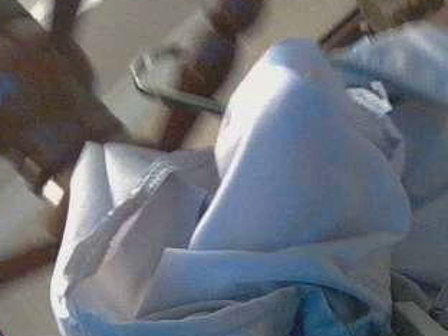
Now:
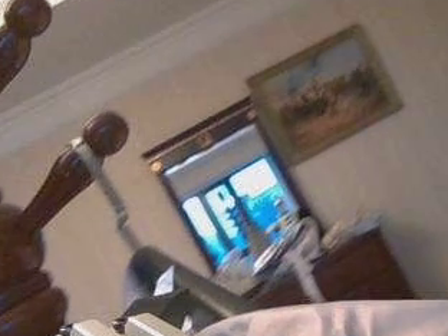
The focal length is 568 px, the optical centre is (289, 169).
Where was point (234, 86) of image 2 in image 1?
[340, 0]
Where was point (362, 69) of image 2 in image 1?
out of view
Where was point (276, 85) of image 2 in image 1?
out of view
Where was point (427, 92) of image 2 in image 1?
out of view
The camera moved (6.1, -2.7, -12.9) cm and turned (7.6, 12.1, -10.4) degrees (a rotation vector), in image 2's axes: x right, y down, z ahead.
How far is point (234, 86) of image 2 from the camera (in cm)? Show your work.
Match in image 1: (340, 0)
Lens distortion: small
With the camera's turn undone = (340, 0) rotated by (-7.6, -12.1, 10.4) degrees = (242, 80)
Disparity in x = 242 - 234 = 8 px, too small to triangulate
Depth ≈ 354.4 cm
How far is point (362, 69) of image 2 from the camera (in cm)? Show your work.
Match in image 1: out of view, so can't triangulate
Depth ≈ 360.6 cm
